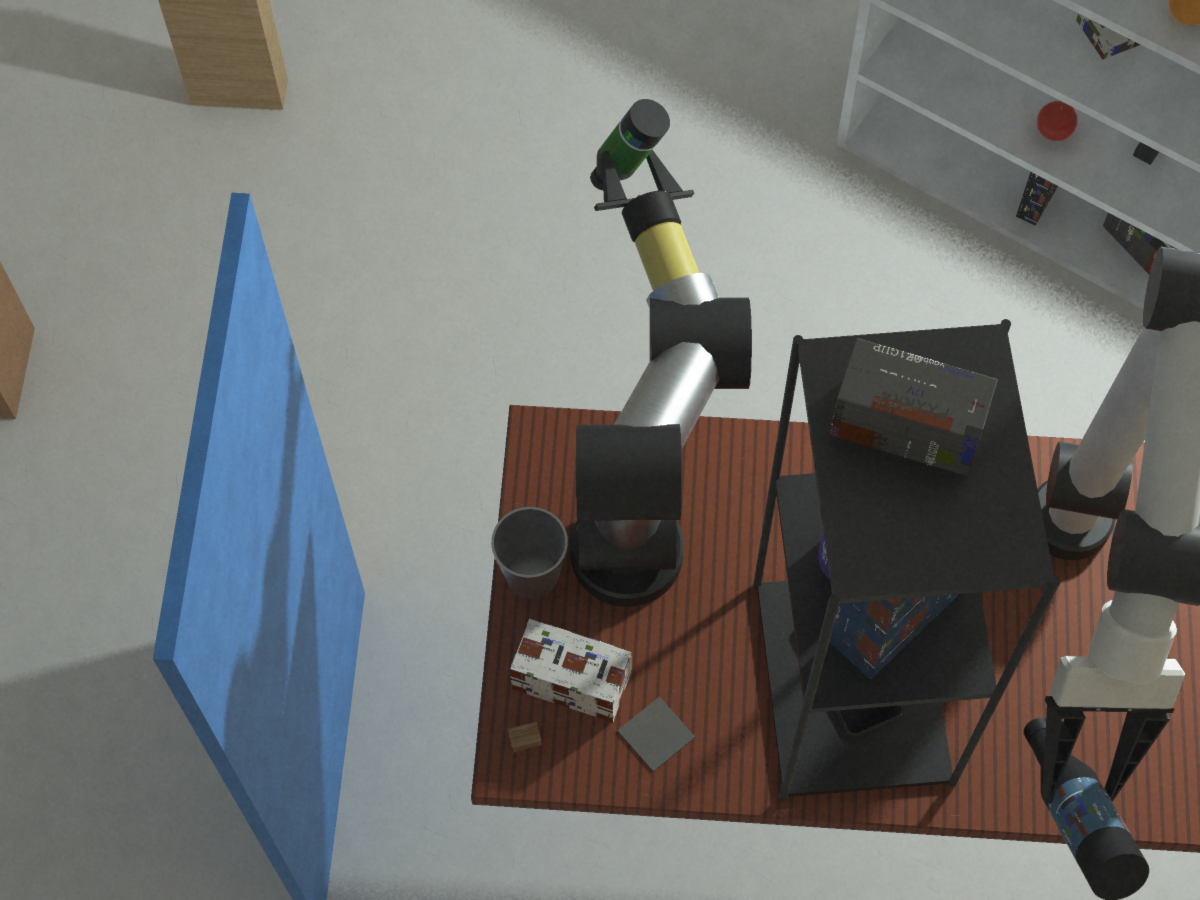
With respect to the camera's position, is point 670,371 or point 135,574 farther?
point 135,574

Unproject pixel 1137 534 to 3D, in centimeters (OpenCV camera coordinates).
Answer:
(50.3, 7.9, 197.8)

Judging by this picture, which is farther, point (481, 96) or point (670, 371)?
point (481, 96)

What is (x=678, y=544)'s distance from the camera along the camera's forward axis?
2548 mm

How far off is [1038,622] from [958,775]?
0.49 metres

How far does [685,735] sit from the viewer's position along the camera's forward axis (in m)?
2.48

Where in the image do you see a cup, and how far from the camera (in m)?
[530,550], 2.575 m

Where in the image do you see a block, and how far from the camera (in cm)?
(524, 737), 246.4 cm

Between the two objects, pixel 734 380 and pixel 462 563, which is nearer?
pixel 734 380

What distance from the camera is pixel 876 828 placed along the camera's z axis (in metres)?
2.45

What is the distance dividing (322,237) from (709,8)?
825 mm

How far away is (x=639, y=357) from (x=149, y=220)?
881mm

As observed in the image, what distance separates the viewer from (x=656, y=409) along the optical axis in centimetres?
232.6

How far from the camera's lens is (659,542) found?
8.031 ft

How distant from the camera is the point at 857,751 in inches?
96.85

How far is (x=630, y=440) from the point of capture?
89.91 inches

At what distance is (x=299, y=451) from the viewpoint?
2.67 meters

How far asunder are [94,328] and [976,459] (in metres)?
2.01

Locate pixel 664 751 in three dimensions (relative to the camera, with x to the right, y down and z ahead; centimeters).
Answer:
(7.5, 35.2, 247.1)
